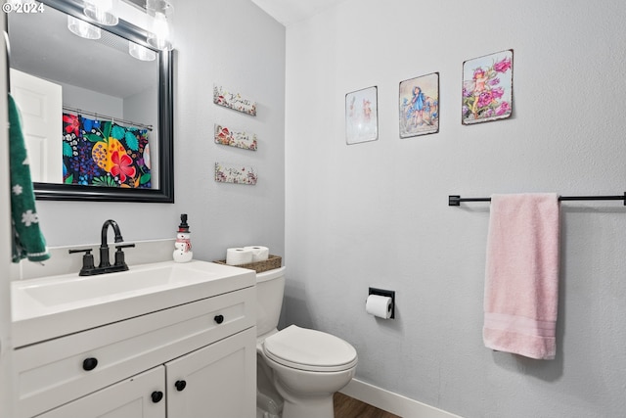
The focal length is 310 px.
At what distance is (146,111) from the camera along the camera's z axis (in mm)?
1473

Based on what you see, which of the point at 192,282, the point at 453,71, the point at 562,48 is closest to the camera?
the point at 192,282

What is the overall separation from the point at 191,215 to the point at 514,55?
69.2 inches

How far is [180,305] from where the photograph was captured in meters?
1.04

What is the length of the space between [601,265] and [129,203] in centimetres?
203

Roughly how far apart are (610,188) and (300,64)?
1.82 meters

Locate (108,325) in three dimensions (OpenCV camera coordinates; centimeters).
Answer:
(-58, 33, 87)

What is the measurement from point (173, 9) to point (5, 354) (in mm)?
1621

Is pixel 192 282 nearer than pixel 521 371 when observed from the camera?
Yes

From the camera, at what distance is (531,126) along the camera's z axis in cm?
138

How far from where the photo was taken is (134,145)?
1.44 meters

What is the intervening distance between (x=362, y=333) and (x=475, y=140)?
1259 mm

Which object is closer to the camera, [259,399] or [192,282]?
[192,282]

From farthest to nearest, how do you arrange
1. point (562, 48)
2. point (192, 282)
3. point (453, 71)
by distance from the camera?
1. point (453, 71)
2. point (562, 48)
3. point (192, 282)

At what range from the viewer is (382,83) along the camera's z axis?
5.88ft

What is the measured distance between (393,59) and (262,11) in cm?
96

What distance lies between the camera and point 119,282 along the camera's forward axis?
1.21 meters

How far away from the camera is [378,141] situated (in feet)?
5.93

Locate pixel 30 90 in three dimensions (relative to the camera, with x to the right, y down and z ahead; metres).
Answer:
(-1.04, -0.44, 1.14)

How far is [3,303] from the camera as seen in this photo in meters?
0.48

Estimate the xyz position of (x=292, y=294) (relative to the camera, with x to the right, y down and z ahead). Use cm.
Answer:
(-14, 61, 221)

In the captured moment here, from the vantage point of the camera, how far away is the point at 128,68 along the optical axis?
4.69 feet

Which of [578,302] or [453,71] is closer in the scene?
[578,302]
